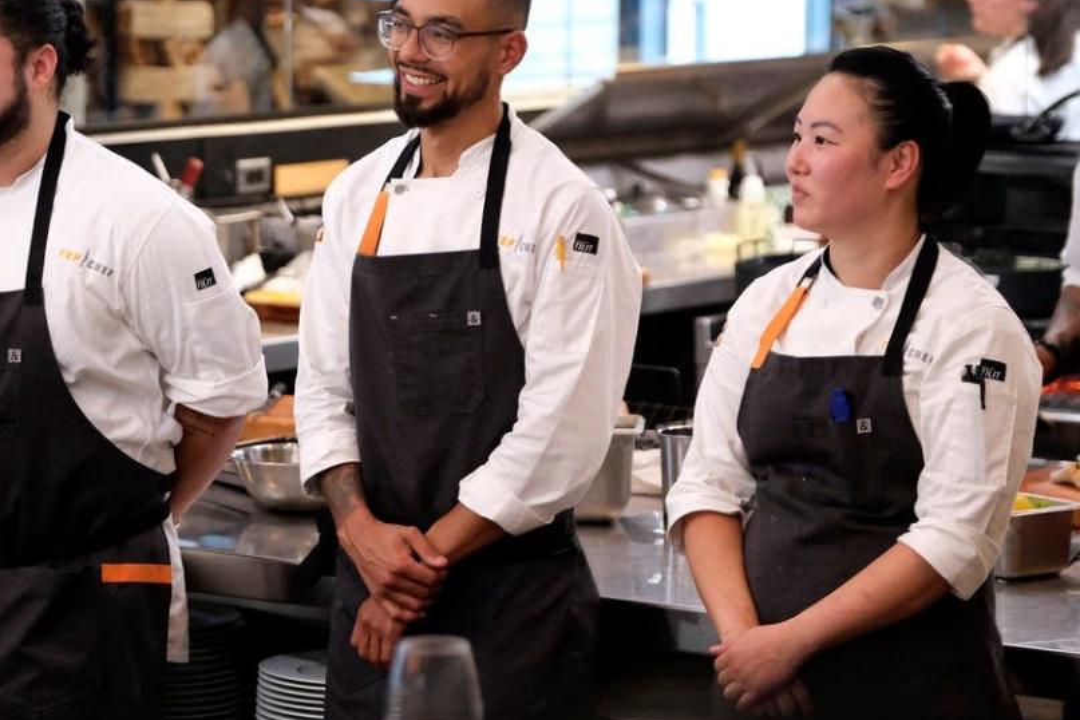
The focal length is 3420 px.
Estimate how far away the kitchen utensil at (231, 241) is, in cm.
866.6
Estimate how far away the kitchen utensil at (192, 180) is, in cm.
833.7
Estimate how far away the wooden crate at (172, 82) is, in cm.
868.4
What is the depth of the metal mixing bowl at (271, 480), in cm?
592.6
